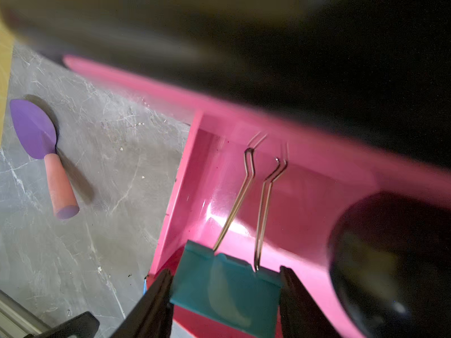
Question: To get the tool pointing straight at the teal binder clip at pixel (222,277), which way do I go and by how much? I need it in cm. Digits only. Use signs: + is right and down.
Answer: [-0.1, -1.0]

